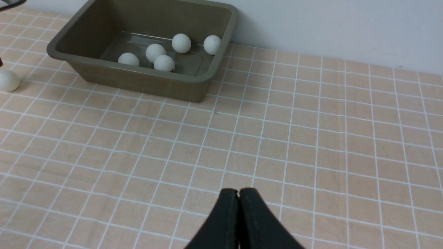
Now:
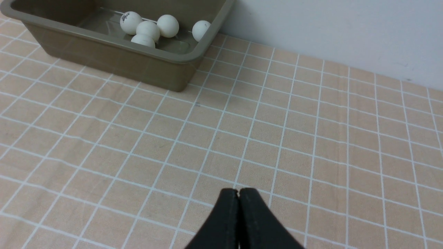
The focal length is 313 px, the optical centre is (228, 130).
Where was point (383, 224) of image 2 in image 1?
[377, 199]
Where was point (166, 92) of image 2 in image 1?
[189, 104]
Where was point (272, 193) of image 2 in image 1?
[284, 182]
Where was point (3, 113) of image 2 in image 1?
[63, 138]
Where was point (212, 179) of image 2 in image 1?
[235, 175]
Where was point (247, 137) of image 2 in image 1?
[260, 137]
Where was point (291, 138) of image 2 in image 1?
[297, 133]
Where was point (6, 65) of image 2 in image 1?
[55, 95]
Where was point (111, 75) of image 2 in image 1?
[142, 94]
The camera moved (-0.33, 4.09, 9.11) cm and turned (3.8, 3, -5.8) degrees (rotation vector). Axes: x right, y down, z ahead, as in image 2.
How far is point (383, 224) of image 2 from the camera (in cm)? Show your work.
In image 1: (377, 199)
Lens distortion: small
Corrected for the turn = (377, 199) rotated by (-3.8, -3, 5.8) degrees = (351, 233)
Parallax in x = 351 - 383 = -32 px
Pixels from centre = 351 - 228 = 123 px
Depth = (focal length · move right - pixels from centre · move ahead) / parallax = (313 · (-0.33) - 123 · 9.11) / (-32) = (-103.29 - 1120.53) / (-32) = -1223.82 / (-32) = 38.2 cm
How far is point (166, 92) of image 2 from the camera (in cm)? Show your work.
In image 1: (189, 104)
Lens distortion: small
Corrected for the turn = (189, 104) rotated by (-3.8, -3, 5.8) degrees = (174, 120)
Parallax in y = 120 - 92 = 28 px
Pixels from centre = 120 - 130 = -10 px
Depth = (focal length · move down - pixels from centre · move ahead) / parallax = (313 · 4.09 - (-10) · 9.11) / 28 = (1280.17 - (-91.1)) / 28 = 1371.27 / 28 = 49.0 cm
